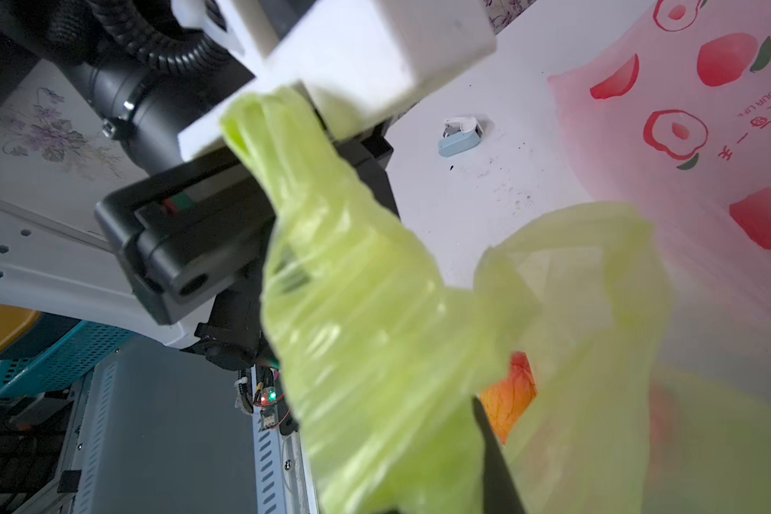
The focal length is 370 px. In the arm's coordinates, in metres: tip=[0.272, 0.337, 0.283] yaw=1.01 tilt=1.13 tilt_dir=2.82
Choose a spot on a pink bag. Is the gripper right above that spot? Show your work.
Pink bag: pixel (765, 113)
Where the gripper would land: (595, 463)
Error right in the image ≈ 0.216 m
Error up in the image ≈ 0.261 m
Image right, in the arm's axes = (cos(yaw), sin(yaw)) = (cos(1.01), sin(1.01)) = (0.532, 0.847)
Image up, in the arm's axes = (-sin(yaw), cos(yaw)) = (-0.847, 0.532)
Move = error right · image right + error up · image up = 0.216 · (0.532, 0.847) + 0.261 · (-0.847, 0.532) = (-0.106, 0.322) m
Target = tip + move = (0.272, 0.337) + (-0.106, 0.322) = (0.166, 0.659) m
Distance to move = √((-0.106)² + 0.322²) = 0.339 m
Lined up (within 0.02 m)? 0.339 ≥ 0.02, so no
